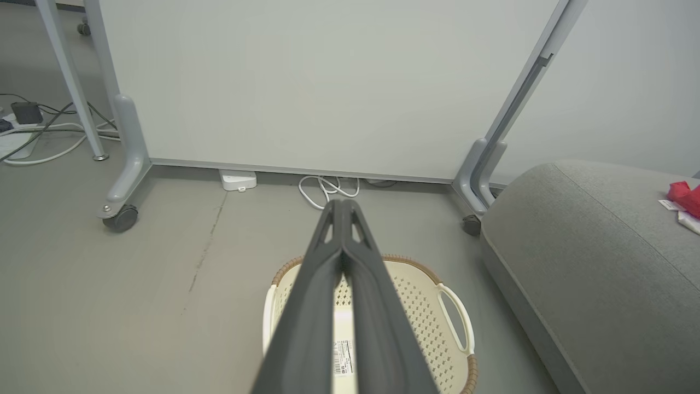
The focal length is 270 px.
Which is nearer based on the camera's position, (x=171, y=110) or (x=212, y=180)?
(x=171, y=110)

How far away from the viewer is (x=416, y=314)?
1.631 ft

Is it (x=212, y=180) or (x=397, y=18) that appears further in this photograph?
(x=212, y=180)

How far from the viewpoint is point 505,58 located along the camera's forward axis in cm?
66.3

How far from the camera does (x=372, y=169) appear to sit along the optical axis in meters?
0.823

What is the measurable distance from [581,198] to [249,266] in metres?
0.664

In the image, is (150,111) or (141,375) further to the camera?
(150,111)

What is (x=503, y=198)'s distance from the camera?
619 mm

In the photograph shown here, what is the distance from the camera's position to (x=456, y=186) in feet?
2.978

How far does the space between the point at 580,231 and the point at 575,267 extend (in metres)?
0.061

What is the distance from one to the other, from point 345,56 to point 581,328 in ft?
2.226

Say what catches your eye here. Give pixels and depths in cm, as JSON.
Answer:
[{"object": "basket", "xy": [426, 317], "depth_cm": 47.7}]

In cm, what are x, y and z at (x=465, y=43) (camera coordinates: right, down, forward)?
(27.2, -34.6, 62.5)

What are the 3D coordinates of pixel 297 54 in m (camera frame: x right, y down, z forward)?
(-0.116, -0.297, 0.585)

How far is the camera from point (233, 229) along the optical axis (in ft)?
2.157

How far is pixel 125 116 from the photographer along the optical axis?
595 mm

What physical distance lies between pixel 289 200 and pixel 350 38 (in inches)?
17.65

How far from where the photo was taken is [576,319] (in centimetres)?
42.1
